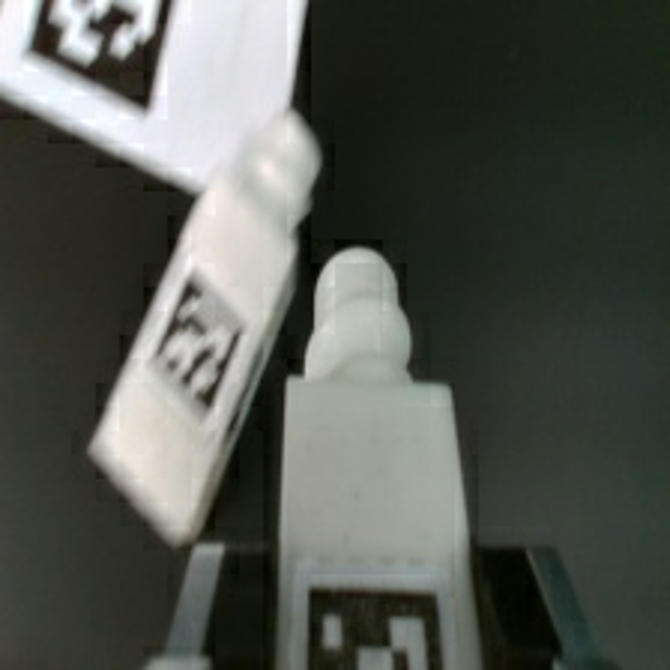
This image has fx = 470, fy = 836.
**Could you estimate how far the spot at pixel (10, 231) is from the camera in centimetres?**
17.0

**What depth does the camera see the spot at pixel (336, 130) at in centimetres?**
19.2

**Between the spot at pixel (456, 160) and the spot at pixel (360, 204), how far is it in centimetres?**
4.3

